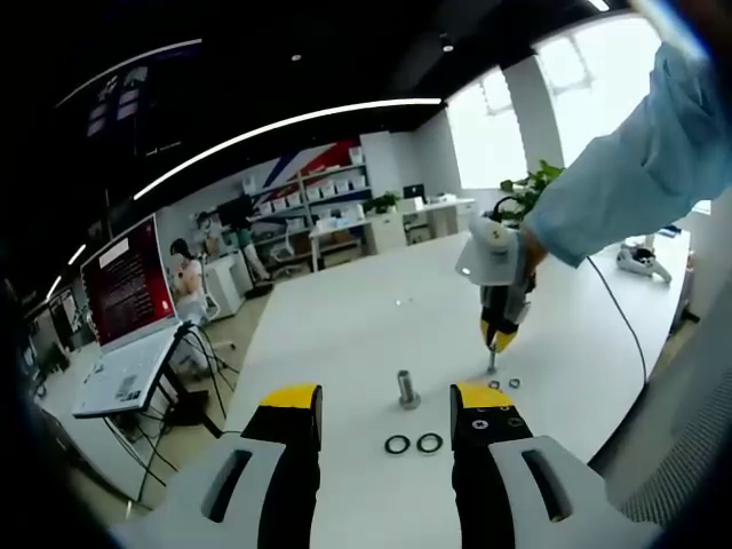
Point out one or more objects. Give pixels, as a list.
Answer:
- pale blue sleeve (641, 172)
- red laptop screen (125, 281)

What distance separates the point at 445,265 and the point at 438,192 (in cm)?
463.0

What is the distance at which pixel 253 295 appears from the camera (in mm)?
3662

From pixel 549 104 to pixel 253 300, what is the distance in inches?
192.17

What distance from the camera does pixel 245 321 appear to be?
283.2cm

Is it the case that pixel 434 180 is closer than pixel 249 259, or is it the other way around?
pixel 249 259

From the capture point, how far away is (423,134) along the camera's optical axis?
4.684 m

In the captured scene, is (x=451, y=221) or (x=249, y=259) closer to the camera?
(x=451, y=221)

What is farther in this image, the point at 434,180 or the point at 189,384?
the point at 434,180

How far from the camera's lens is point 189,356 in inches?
61.23

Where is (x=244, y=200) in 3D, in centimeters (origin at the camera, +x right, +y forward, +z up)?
(-230.3, 343.8, 131.8)

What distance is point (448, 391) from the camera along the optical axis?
34.8 cm

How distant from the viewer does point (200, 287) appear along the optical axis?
1.823 metres

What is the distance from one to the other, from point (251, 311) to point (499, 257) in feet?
11.670

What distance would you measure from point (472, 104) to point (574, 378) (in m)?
3.988

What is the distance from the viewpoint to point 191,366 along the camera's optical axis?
1.667 meters

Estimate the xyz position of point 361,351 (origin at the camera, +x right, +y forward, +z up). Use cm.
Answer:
(-4.2, 50.5, -15.5)

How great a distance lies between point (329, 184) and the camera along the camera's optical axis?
196.11 inches
